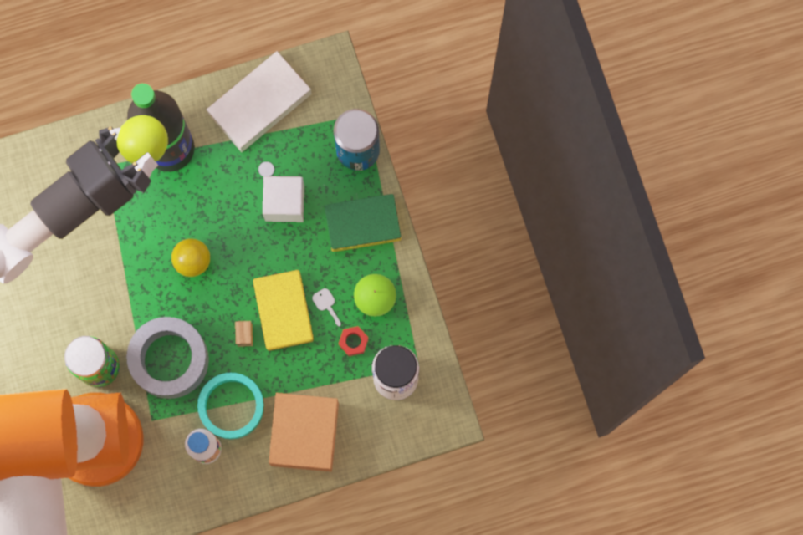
The nut seen at 349,333 is at a depth of 2.71 m.
The additional distance from the camera to the box seen at 304,432, beyond the surface at 20,440, is 0.56 m.
The distance from the camera to the surface at 291,427 is 2.65 m.
Between the surface at 42,333 and the surface at 171,78, the one more in the foreground is the surface at 42,333.
The key seen at 325,303 and the jar seen at 92,361 sit about 0.36 m from each other.
Along the camera's viewing axis, the key seen at 325,303 is 2.74 m out.
